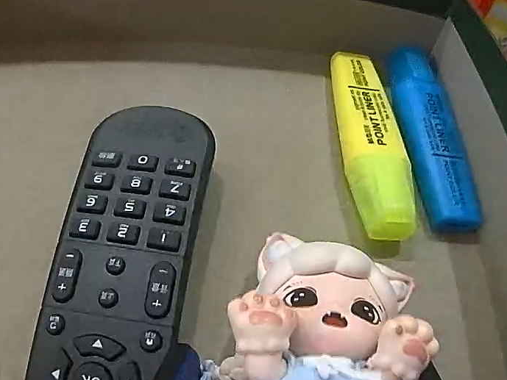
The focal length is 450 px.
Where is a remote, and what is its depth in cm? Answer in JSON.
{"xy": [109, 318], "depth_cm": 11.8}
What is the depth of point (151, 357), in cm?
11.6
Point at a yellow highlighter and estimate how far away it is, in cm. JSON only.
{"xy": [374, 156], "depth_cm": 16.6}
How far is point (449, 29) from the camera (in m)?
0.195
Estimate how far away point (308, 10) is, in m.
0.192
